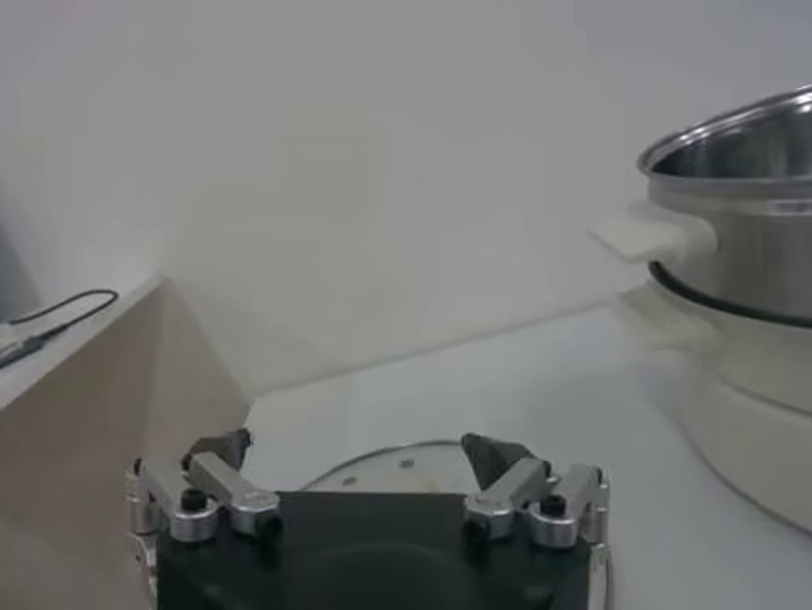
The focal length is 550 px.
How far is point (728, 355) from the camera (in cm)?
31.7
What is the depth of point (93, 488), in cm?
86.9
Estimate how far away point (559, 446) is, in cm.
47.3
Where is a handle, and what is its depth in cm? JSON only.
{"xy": [653, 234], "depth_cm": 31.3}
